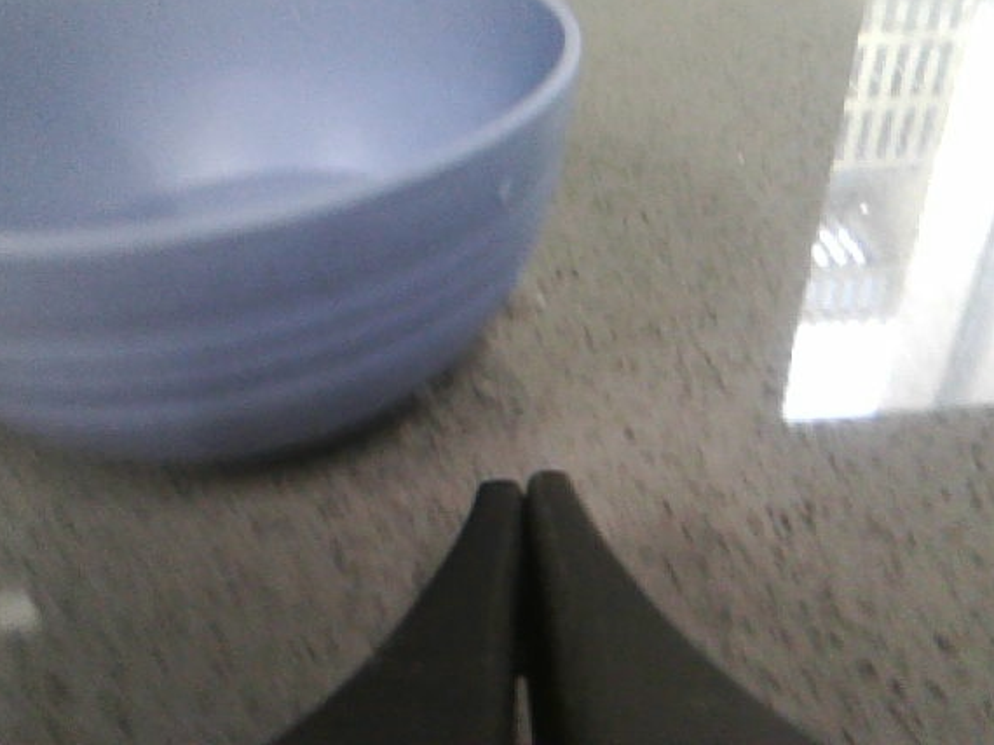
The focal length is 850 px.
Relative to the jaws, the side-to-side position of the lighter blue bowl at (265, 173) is seven centimetres to the left.
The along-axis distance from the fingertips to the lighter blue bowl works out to fifteen centimetres.
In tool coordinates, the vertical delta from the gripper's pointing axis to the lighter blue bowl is two centimetres up.
